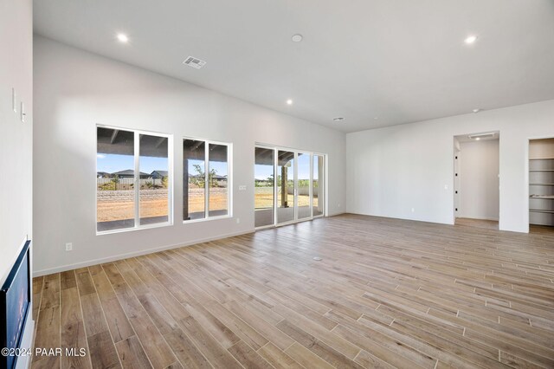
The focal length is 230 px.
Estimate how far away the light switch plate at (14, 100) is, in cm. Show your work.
Endpoints: (13, 88), (14, 112)
Actual span ~ 15.4 cm
Apparent span = sqrt((14 - 13)**2 + (112 - 88)**2) = 24 px
Distance from the camera = focal length * actual span / apparent span = 230 * 15.4 / 24 = 147.6 cm
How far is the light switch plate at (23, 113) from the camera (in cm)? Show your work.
Endpoints: (23, 102), (23, 122)
Actual span ~ 15.9 cm
Apparent span = 122 - 102 = 20 px
Distance from the camera = focal length * actual span / apparent span = 230 * 15.9 / 20 = 182.8 cm
